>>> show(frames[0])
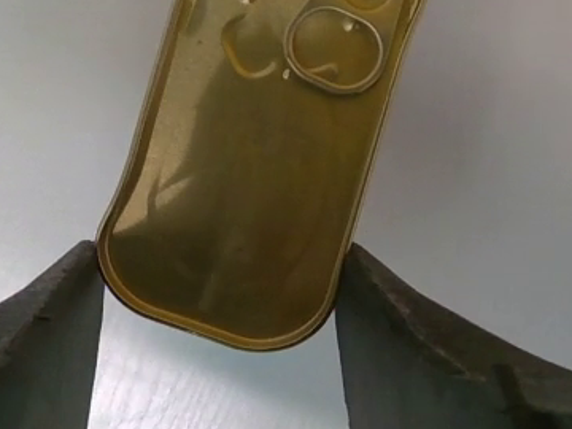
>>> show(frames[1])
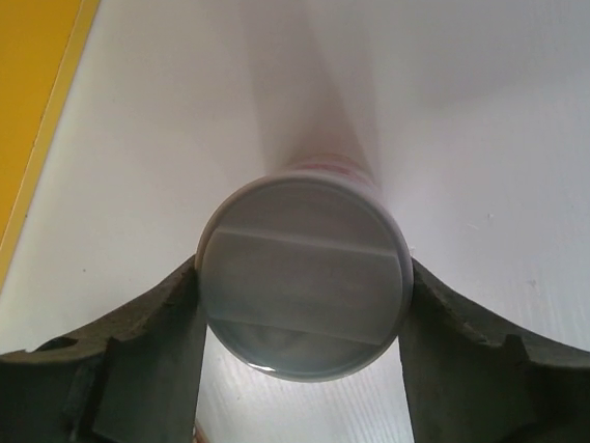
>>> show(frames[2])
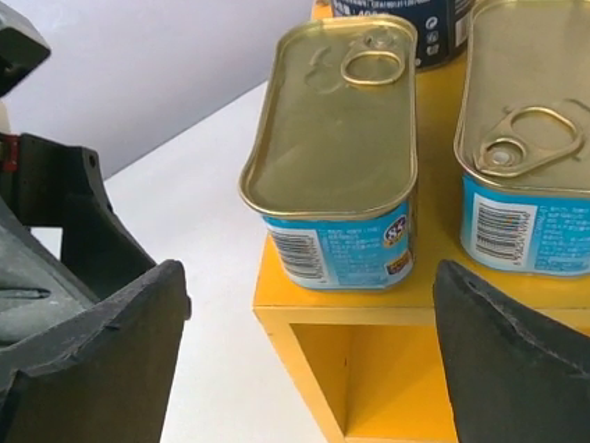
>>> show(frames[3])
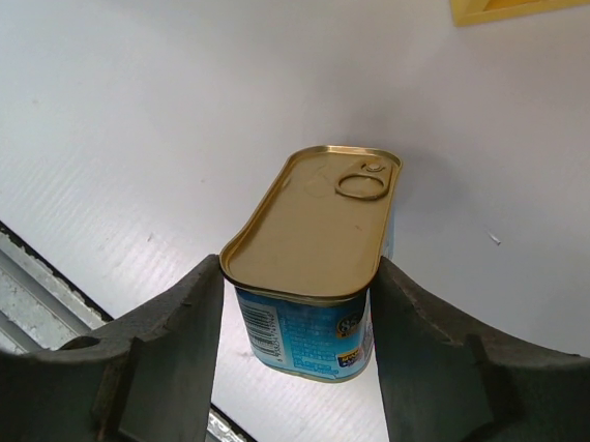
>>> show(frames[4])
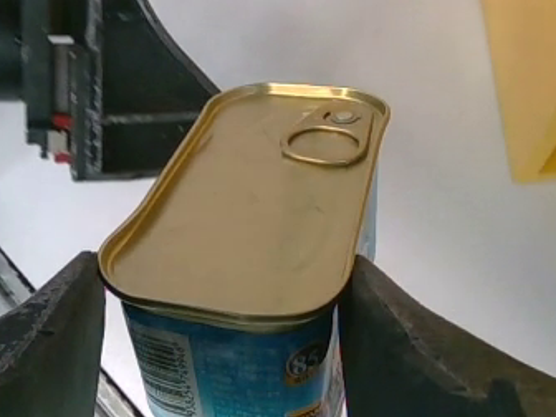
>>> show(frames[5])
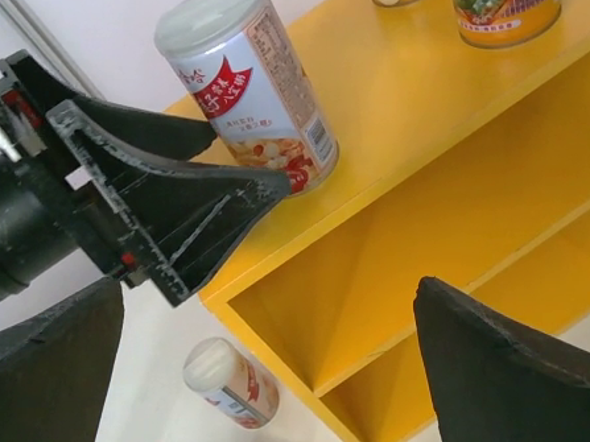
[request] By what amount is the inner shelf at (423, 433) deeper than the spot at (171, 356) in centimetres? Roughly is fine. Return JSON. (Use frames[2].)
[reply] {"result_cm": 18}
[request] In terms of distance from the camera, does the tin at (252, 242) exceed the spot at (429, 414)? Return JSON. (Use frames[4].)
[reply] {"result": true}
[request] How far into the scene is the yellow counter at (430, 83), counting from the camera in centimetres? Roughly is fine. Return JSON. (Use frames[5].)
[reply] {"result_cm": 35}
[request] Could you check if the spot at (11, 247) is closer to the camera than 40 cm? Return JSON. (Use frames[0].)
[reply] {"result": true}
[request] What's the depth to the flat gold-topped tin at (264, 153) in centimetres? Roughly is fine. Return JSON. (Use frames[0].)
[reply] {"result_cm": 14}
